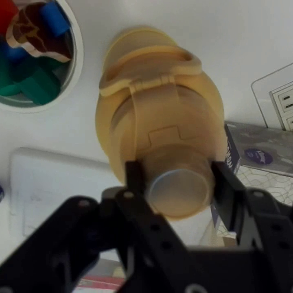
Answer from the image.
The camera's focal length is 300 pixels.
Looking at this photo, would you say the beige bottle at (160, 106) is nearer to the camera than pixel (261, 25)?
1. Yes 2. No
1.
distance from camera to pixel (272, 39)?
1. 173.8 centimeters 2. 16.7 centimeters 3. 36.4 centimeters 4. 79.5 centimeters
3.
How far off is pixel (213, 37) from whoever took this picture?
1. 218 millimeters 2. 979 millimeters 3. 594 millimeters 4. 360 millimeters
4.
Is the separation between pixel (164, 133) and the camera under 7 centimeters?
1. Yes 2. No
2.
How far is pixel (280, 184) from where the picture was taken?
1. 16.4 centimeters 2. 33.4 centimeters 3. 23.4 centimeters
2.
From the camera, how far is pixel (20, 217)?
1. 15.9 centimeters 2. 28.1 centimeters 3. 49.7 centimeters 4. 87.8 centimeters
3.
